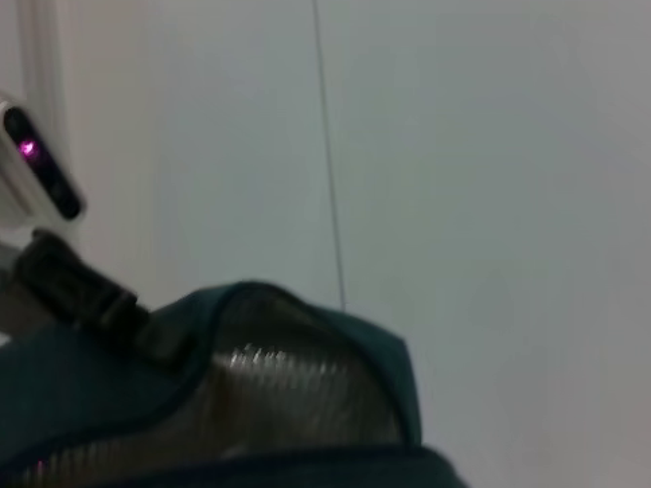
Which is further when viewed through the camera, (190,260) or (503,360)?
(190,260)

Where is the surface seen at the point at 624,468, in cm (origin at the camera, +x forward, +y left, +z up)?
(49.6, -18.3, -13.8)

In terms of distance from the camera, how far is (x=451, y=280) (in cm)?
59.6

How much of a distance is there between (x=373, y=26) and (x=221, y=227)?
1.102 ft

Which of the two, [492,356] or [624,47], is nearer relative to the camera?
[624,47]

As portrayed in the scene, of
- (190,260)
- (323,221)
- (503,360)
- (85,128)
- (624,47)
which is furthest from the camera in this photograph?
(85,128)

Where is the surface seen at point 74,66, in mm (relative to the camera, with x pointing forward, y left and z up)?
(1264, 381, 270)

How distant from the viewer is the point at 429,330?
0.622m

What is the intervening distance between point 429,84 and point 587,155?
0.148 metres

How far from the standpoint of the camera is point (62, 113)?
133.1cm

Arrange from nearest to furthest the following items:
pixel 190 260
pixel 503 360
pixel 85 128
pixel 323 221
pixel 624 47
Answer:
pixel 624 47 < pixel 503 360 < pixel 323 221 < pixel 190 260 < pixel 85 128

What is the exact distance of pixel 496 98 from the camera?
54.0cm

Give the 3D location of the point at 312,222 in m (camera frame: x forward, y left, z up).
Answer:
(0.744, 0.012, 0.020)

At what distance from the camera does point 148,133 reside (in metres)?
1.043

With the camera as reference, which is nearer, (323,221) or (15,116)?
(15,116)

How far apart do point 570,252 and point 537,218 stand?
33 mm

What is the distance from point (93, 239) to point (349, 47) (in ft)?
2.385

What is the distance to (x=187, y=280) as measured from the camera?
986mm

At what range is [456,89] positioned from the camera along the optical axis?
0.570m

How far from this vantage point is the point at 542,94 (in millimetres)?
507

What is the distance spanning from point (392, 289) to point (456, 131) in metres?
0.147

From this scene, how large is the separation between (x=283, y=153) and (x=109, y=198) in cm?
49.5

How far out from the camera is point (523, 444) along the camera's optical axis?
0.559 metres
